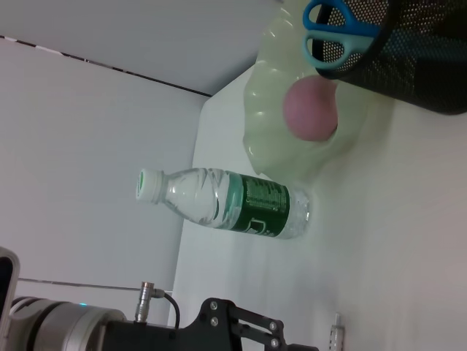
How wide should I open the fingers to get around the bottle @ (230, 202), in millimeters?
58 mm
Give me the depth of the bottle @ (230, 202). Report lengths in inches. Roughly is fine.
17 in
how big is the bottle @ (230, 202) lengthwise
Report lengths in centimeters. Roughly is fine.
18 cm
